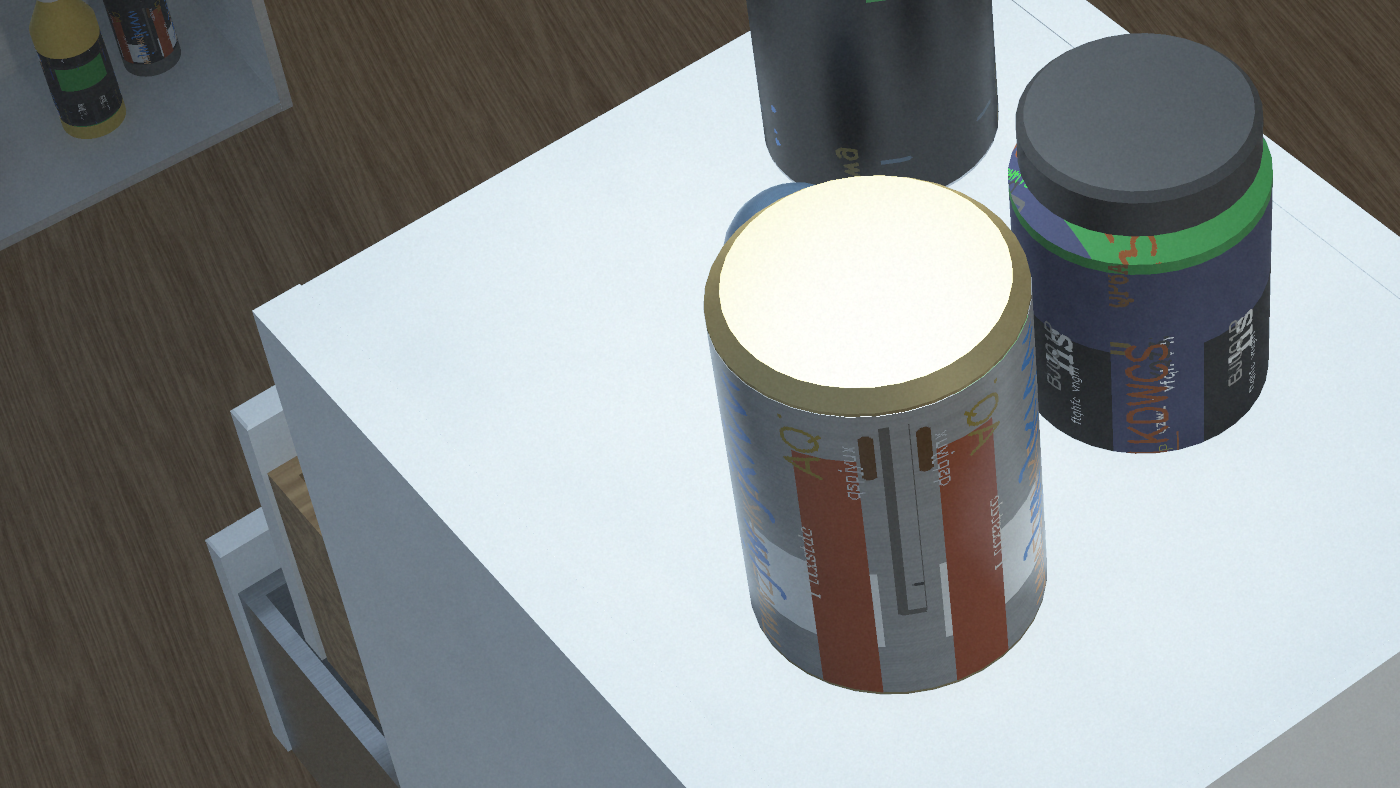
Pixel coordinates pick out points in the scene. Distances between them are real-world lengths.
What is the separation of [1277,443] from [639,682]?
17.4 centimetres

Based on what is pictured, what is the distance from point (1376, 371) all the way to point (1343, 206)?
0.197ft

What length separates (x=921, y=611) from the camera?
0.765 m

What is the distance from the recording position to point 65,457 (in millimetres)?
2691

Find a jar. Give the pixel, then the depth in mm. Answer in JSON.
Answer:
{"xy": [1145, 240], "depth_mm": 776}

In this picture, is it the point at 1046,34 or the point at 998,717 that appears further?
the point at 1046,34

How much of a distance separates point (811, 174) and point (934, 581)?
177 mm

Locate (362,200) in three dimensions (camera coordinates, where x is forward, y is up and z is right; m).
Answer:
(2.856, 0.169, -0.294)

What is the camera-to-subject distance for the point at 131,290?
9.232ft

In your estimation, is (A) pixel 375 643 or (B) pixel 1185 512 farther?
(A) pixel 375 643

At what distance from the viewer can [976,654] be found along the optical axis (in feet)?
2.572

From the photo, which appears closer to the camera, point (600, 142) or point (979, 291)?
point (979, 291)

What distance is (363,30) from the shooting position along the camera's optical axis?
9.868 feet

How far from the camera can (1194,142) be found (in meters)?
0.773

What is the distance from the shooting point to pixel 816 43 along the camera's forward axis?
860mm

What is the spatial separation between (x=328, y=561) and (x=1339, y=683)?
43.3 cm

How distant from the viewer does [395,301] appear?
0.902m

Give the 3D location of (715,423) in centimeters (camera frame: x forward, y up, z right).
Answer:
(85.8, -0.8, 0.4)
